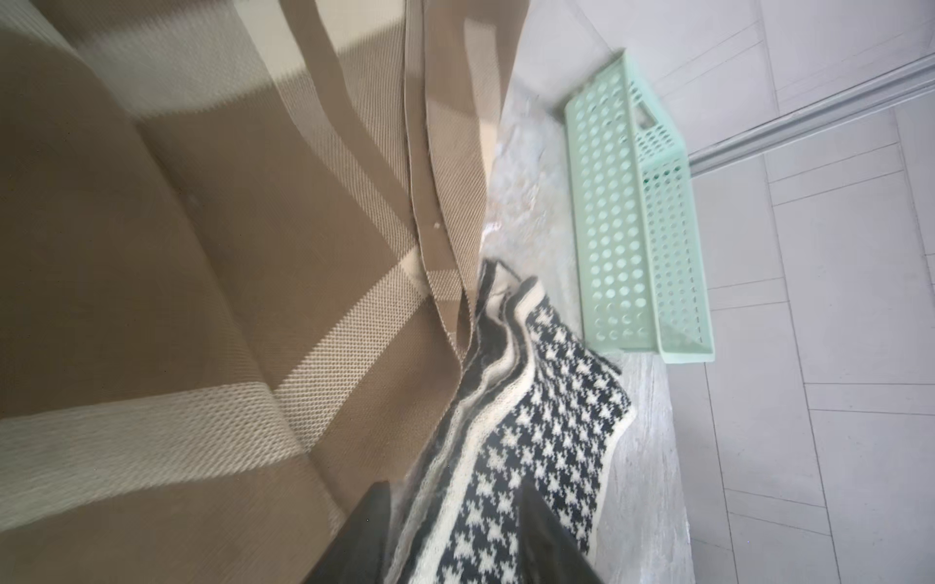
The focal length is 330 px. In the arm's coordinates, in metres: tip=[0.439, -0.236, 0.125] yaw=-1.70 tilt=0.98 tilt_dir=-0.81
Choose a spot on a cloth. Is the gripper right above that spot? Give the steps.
Cloth: pixel (248, 153)
Going straight down, the gripper lands at: (329, 442)
Error right in the image ≈ -0.052 m
Error up in the image ≈ 0.128 m
Image right, in the arm's axes = (cos(yaw), sin(yaw)) = (cos(-1.70), sin(-1.70)) = (-0.129, -0.992)
Image up, in the arm's axes = (-sin(yaw), cos(yaw)) = (0.992, -0.129)
Move = error right × image right + error up × image up = -0.052 × (-0.129, -0.992) + 0.128 × (0.992, -0.129) = (0.134, 0.035) m
New position = tip + move = (0.439, -0.236) + (0.134, 0.035) = (0.573, -0.201) m
Distance to move = √(0.134² + 0.035²) = 0.138 m
Lined up (within 0.02 m)? 0.138 ≥ 0.02, so no
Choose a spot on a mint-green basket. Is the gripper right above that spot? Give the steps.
Mint-green basket: pixel (641, 272)
Going straight down, the gripper lands at: (329, 442)
Error right in the image ≈ 0.289 m
Error up in the image ≈ 0.129 m
Image right, in the arm's axes = (cos(yaw), sin(yaw)) = (cos(-1.70), sin(-1.70)) = (-0.129, -0.992)
Image up, in the arm's axes = (-sin(yaw), cos(yaw)) = (0.992, -0.129)
Move = error right × image right + error up × image up = 0.289 × (-0.129, -0.992) + 0.129 × (0.992, -0.129) = (0.091, -0.303) m
New position = tip + move = (0.439, -0.236) + (0.091, -0.303) = (0.530, -0.539) m
Distance to move = √(0.091² + (-0.303)²) = 0.316 m
Lined up (within 0.02 m)? 0.316 ≥ 0.02, so no
